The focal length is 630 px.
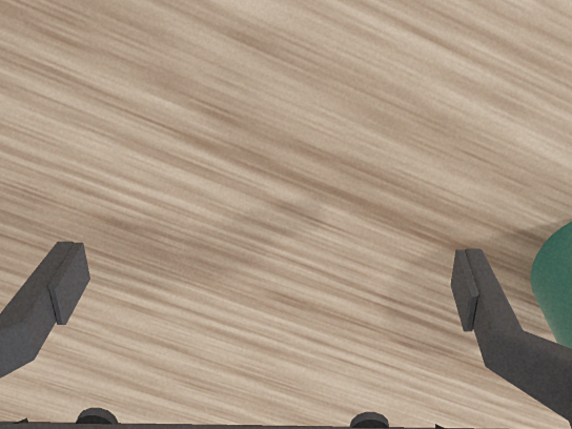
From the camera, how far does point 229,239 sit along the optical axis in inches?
7.19

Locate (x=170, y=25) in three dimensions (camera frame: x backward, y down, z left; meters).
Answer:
(-0.153, -0.045, 0.027)

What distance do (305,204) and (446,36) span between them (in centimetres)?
5.8

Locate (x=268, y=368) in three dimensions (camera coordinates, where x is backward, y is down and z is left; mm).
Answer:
(-207, 50, 5)

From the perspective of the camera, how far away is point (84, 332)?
20.2 cm

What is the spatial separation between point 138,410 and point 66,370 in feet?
0.090

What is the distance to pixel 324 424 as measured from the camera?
219 millimetres

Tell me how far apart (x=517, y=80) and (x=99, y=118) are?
0.107 metres

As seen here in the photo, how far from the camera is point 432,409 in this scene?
213 millimetres

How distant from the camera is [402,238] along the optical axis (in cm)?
18.0

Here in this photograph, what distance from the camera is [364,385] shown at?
20.9cm

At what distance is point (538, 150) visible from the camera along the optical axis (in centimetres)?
16.4

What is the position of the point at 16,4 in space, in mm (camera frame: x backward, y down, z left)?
(-152, -49, 63)

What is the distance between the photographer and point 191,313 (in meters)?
0.197

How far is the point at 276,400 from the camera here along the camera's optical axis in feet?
0.702
